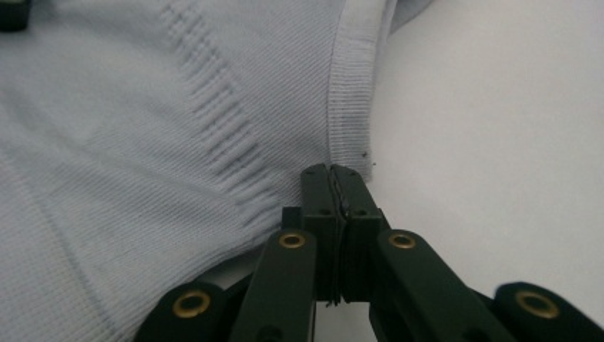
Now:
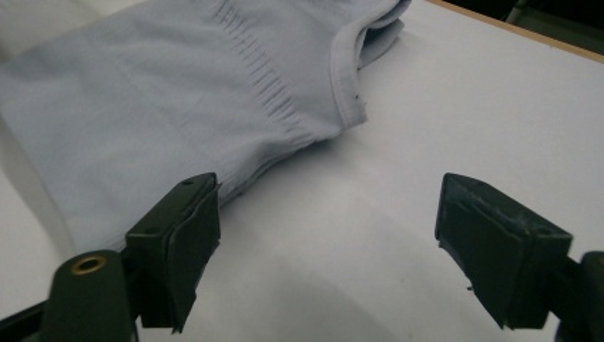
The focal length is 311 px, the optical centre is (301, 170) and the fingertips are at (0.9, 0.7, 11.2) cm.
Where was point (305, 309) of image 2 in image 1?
out of view
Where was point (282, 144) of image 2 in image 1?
[235, 247]
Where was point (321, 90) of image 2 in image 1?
[311, 130]
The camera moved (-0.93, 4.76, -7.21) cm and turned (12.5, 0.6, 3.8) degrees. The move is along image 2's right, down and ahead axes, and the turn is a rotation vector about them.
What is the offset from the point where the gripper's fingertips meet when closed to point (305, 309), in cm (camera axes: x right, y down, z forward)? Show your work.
Match in image 1: out of view, so can't triangulate
Depth by eye ≈ 12.0 cm
Right of the camera = (x − centre x) × depth / focal length = (305 − 301) × 12.0 / 311 = 0.2 cm
Down from the camera = (y − centre y) × depth / focal length = (309 − 170) × 12.0 / 311 = 5.4 cm
Offset = (right, down, depth) − fingertips = (0.2, 5.4, 12.0) − (0.9, 0.7, 11.2) = (-0.7, 4.7, 0.8) cm
Is that point where the fingertips would close? no
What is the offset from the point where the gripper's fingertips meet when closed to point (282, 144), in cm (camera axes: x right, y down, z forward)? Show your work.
Match in image 1: (235, 247)
Lens distortion: small
Corrected for the turn = (235, 247) rotated by (-12.5, -0.6, -3.8) degrees = (234, 330)
Disparity in y = 330 − 144 = 186 px
Pixels from centre = 330 − 170 = 160 px
Depth = (focal length × move down − pixels from centre × move ahead) / disparity = (311 × 4.76 − 160 × (-7.21)) / 186 = (1480.36 − (-1153.6)) / 186 = 2633.96 / 186 = 14.2 cm
Right of the camera = (x − centre x) × depth / focal length = (282 − 301) × 14.2 / 311 = -0.9 cm
Down from the camera = (y − centre y) × depth / focal length = (144 − 170) × 14.2 / 311 = -1.2 cm
Offset = (right, down, depth) − fingertips = (-0.9, -1.2, 14.2) − (0.9, 0.7, 11.2) = (-1.8, -1.9, 3.0) cm
Is that point where the fingertips would close? no
